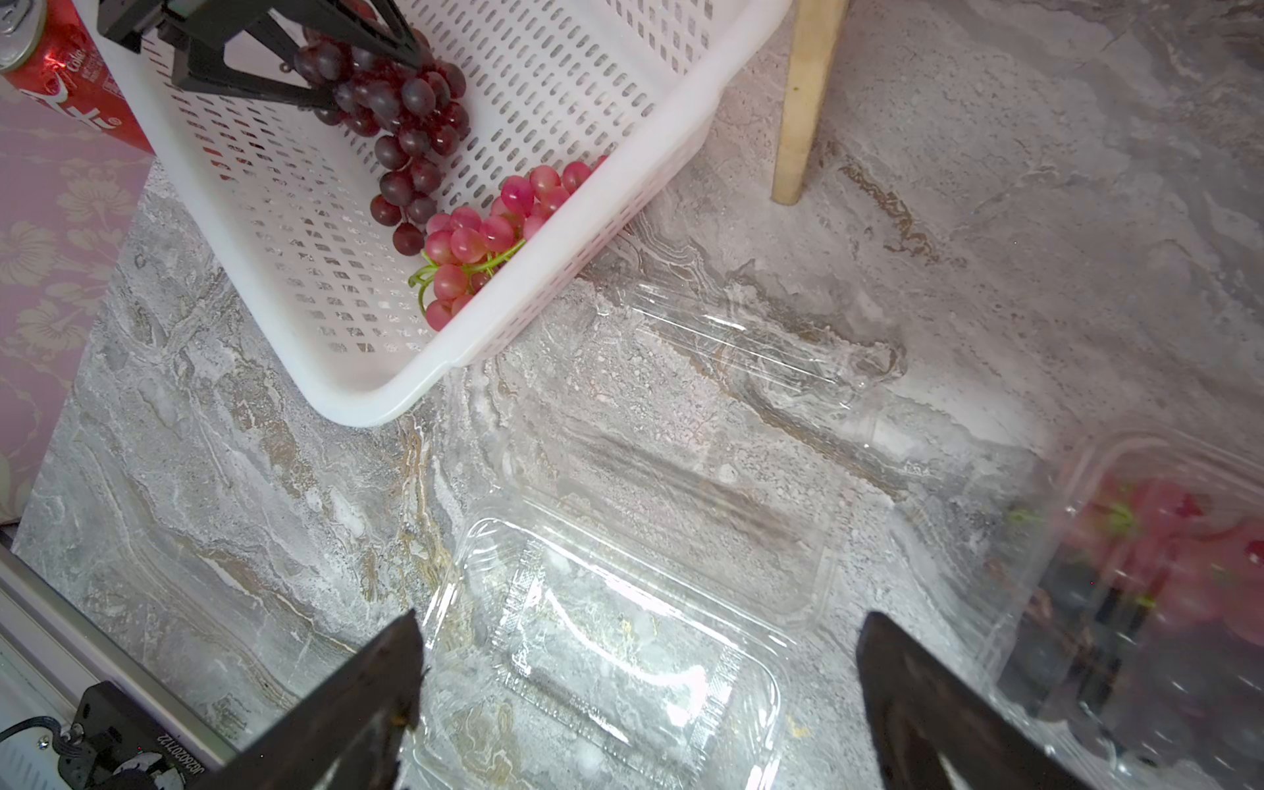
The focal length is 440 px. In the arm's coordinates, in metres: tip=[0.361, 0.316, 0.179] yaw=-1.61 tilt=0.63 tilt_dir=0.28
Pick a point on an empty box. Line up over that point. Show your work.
Empty box: at (601, 690)
Going straight down, the gripper lands at: (697, 523)
Error right in the image: about -0.057 m
Error up in the image: about -0.091 m
Image right, in the arm's axes = (cos(yaw), sin(yaw)) = (cos(-1.61), sin(-1.61)) = (-0.039, -0.999)
Image up, in the arm's axes = (-sin(yaw), cos(yaw)) = (0.999, -0.039)
Move = error right * image right + error up * image up = -0.057 * (-0.039, -0.999) + (-0.091) * (0.999, -0.039) = (-0.089, 0.060) m
New position = tip + move = (0.361, 0.316) + (-0.089, 0.060) = (0.272, 0.376) m
Distance to move = sqrt((-0.089)^2 + 0.060^2) = 0.107 m
Lined up to begin with (within 0.02 m)? 0.107 >= 0.02, so no
